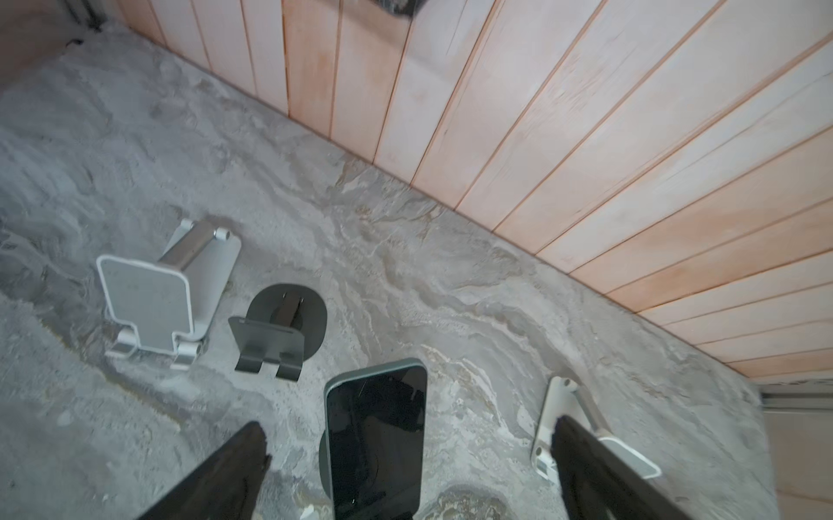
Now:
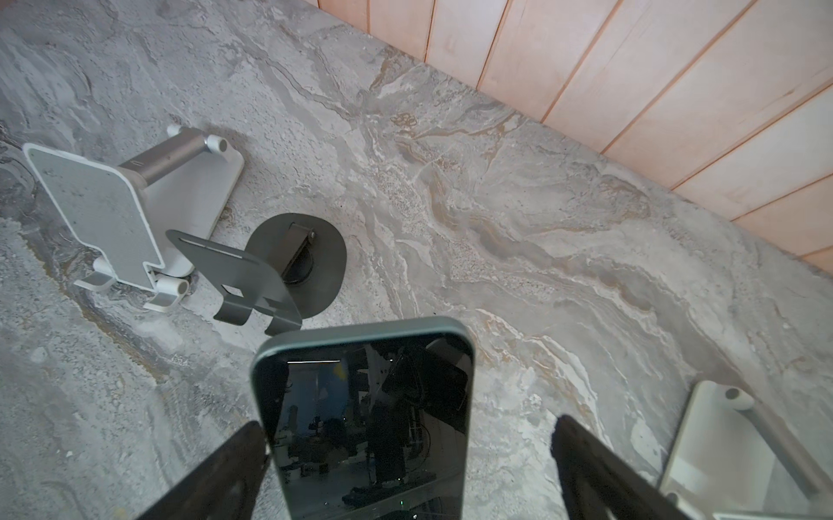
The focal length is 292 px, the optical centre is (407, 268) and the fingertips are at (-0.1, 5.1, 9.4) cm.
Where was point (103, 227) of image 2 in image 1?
[148, 309]
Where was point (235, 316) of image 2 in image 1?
[251, 367]
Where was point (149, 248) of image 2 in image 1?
[185, 322]
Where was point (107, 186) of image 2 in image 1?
[164, 282]
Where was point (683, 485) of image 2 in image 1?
[545, 442]
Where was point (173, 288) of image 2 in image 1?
[192, 350]
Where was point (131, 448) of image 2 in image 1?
[163, 483]
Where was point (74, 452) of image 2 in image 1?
[110, 495]
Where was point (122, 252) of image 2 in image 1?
[157, 326]
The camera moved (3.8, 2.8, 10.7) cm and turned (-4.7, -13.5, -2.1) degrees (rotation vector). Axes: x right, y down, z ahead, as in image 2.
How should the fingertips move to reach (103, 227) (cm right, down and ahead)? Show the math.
In image 1: (148, 309)
Lens distortion: small
Corrected for the turn = (148, 309) rotated by (4.7, 13.5, 2.1) degrees = (252, 273)
Shift in x = 252 - 103 = 149 px
Pixels from centre = 252 - 407 = -155 px
Depth = (focal length * move right - pixels from centre * move ahead) / shift = (292 * 3.8 - (-155) * 10.7) / 149 = (1109.6 - (-1658.5)) / 149 = 2768.1 / 149 = 18.6 cm
Right of the camera = (x - centre x) * depth / focal length = (103 - 407) * 18.6 / 292 = -19.4 cm
Down from the camera = (y - centre y) * depth / focal length = (227 - 268) * 18.6 / 292 = -2.6 cm
Offset = (right, down, depth) - fingertips = (-19.4, -2.6, 18.6) - (-0.1, 5.1, 9.4) = (-19.3, -7.7, 9.2) cm
If I closed now, would that point be between the fingertips? no
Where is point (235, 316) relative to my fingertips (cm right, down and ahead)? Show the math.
In image 1: (251, 367)
Lens distortion: small
Corrected for the turn = (251, 367) rotated by (4.7, 13.5, 2.1) degrees = (331, 330)
Shift in x = 331 - 235 = 96 px
Pixels from centre = 331 - 407 = -76 px
Depth = (focal length * move right - pixels from centre * move ahead) / shift = (292 * 3.8 - (-76) * 10.7) / 96 = (1109.6 - (-813.2)) / 96 = 1922.8 / 96 = 20.0 cm
Right of the camera ≈ -11.8 cm
Down from the camera ≈ 3.0 cm
Offset = (right, down, depth) - fingertips = (-11.8, 3.0, 20.0) - (-0.1, 5.1, 9.4) = (-11.7, -2.1, 10.6) cm
If I closed now, would that point be between the fingertips? no
